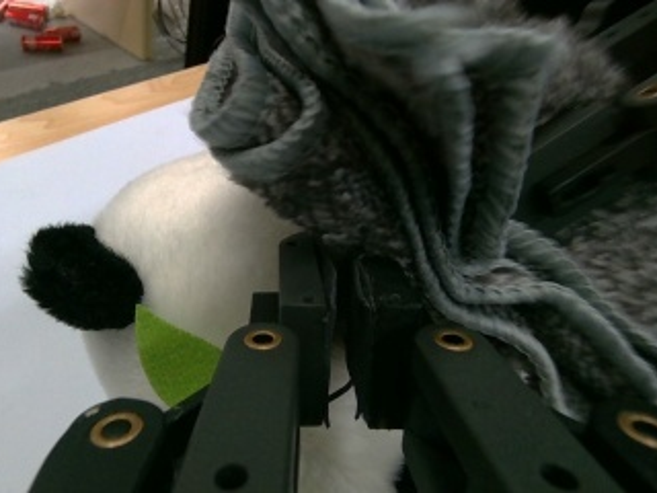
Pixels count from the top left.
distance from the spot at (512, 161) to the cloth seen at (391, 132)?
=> 2.5 centimetres
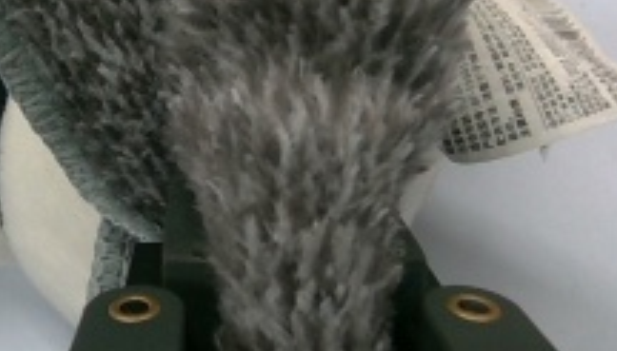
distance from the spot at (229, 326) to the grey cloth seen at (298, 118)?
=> 2.7 centimetres
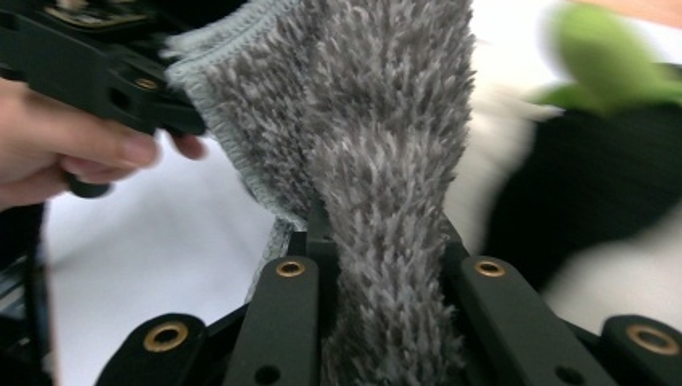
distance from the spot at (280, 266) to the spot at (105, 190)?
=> 18.3 centimetres
